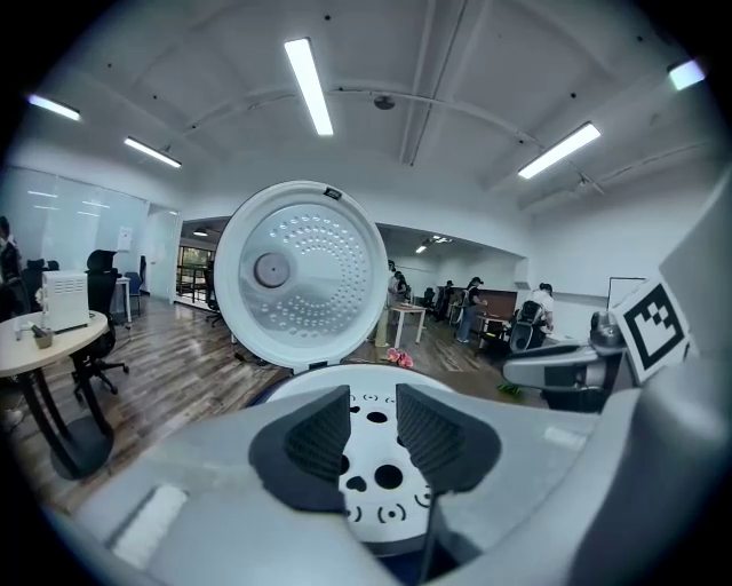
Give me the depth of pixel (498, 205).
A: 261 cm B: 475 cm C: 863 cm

A

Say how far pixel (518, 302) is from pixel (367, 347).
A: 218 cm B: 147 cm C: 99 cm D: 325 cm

D

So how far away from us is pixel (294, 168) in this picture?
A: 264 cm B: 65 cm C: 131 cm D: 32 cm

A

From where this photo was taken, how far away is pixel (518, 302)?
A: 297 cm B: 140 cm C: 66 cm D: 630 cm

A

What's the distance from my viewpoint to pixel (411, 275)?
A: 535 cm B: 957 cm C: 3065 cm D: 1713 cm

A

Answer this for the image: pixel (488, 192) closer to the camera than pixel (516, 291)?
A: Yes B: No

A

